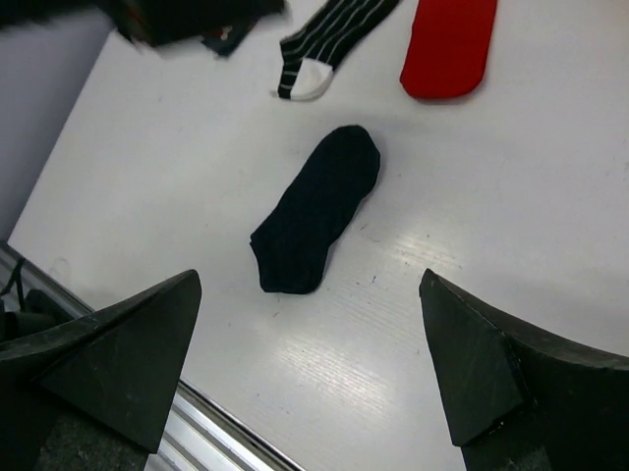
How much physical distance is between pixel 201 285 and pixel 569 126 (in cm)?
39.8

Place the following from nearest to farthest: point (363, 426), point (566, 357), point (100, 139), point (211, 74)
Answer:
point (566, 357)
point (363, 426)
point (211, 74)
point (100, 139)

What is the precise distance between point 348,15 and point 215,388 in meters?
0.44

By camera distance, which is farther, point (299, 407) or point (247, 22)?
point (299, 407)

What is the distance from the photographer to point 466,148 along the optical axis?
1.154 feet

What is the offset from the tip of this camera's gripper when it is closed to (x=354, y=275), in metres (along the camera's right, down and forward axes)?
(0.036, 0.021, 0.219)

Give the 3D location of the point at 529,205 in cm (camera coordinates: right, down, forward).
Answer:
(17.1, -2.3, 31.7)

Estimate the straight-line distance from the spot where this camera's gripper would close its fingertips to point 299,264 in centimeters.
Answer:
23.9

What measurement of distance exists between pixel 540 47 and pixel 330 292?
297 millimetres

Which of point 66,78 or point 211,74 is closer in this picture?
point 211,74

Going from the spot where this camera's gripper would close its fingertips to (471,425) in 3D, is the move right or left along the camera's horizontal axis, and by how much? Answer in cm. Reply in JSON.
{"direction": "right", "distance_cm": 4.4}

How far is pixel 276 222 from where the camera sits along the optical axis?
0.41m

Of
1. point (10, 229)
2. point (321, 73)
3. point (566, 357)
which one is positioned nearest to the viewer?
point (566, 357)

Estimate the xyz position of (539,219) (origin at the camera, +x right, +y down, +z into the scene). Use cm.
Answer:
(17.6, -1.2, 31.1)

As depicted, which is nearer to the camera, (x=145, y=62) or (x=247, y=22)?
(x=247, y=22)

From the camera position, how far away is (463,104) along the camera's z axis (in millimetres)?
364

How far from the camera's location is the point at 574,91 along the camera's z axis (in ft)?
1.06

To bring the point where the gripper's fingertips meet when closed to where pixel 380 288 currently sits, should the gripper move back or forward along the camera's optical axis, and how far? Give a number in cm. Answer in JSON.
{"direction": "forward", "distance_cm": 20.4}

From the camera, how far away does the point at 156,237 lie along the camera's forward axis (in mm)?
501

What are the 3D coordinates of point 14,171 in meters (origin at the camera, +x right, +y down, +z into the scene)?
(-0.539, -0.109, 0.667)

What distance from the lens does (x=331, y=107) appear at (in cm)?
43.1

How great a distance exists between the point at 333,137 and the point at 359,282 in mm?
154

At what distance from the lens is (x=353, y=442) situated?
329 millimetres

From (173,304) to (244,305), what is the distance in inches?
11.67

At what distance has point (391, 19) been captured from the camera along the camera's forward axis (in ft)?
1.40

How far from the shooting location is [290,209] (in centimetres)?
40.8

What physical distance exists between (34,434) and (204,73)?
557mm
